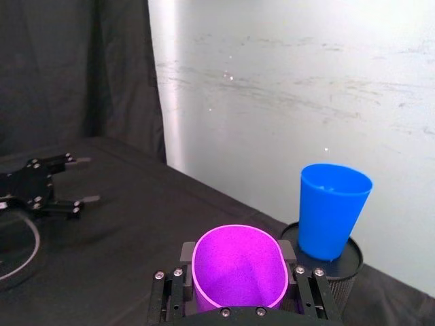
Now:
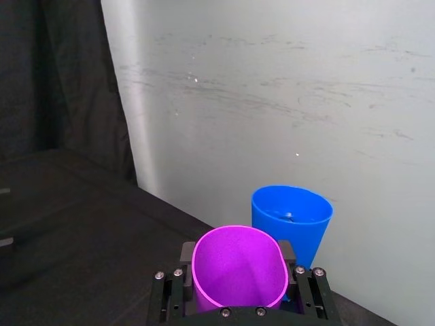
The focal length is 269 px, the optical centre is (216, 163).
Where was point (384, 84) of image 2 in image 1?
[415, 84]
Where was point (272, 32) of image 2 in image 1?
[308, 34]
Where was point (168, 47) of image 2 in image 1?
[206, 46]
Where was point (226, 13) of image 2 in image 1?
[265, 17]
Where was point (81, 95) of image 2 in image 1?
[124, 89]
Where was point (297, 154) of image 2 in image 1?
[326, 149]
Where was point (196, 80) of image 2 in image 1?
[231, 78]
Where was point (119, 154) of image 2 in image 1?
[154, 145]
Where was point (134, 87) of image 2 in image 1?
[171, 84]
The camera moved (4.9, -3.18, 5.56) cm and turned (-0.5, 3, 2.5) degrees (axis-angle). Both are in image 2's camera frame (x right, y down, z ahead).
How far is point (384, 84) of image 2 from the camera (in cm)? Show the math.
Match in image 1: (415, 84)
Lens distortion: small
With the camera's turn undone = (415, 84) rotated by (0.5, -3, -2.5) degrees = (391, 76)
Shift in y = 76 - 84 = -8 px, too small to triangulate
Depth by eye ≈ 48.0 cm
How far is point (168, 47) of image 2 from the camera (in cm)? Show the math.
Match in image 1: (206, 46)
Lens distortion: small
With the camera's turn undone = (206, 46) rotated by (0.5, -3, -2.5) degrees = (187, 44)
Shift in x = 187 - 168 = 19 px
Pixels from centre = 187 - 216 = -29 px
Depth = (focal length · move right - pixels from centre · move ahead) / shift = (269 · 4.9 - (-29) · 5.56) / 19 = (1318.1 - (-161.24)) / 19 = 1479.34 / 19 = 77.9 cm
